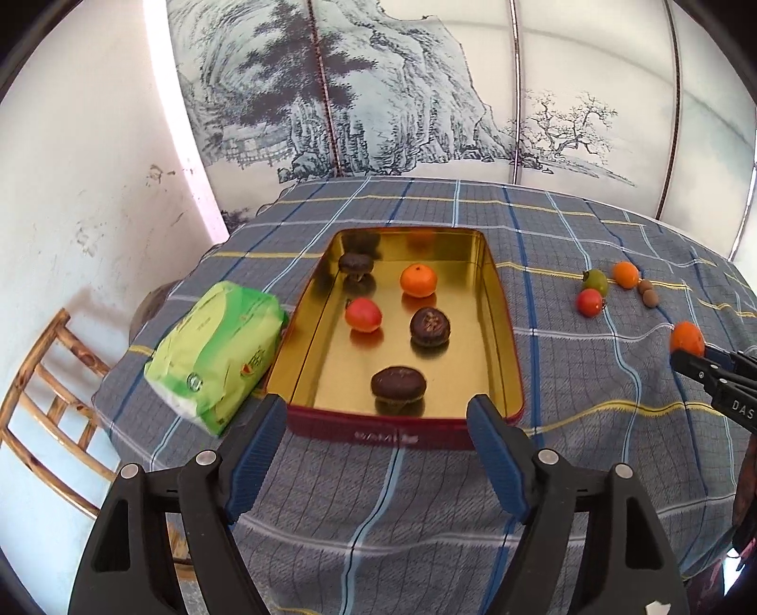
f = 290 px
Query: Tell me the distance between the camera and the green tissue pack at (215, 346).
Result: 21.5 centimetres
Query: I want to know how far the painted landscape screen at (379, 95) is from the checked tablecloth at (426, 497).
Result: 80.0 centimetres
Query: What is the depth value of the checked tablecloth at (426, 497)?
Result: 16.4 centimetres
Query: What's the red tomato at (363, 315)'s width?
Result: 3.2 centimetres
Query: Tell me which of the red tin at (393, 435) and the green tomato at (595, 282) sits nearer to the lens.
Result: the red tin
